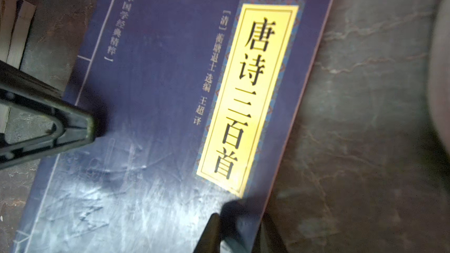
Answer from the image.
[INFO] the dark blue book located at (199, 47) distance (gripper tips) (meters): 0.098
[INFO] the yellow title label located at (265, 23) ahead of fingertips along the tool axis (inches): 1.8
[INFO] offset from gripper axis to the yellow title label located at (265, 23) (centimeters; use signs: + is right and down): [+1.3, -9.1]
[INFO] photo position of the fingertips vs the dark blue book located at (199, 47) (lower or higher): lower
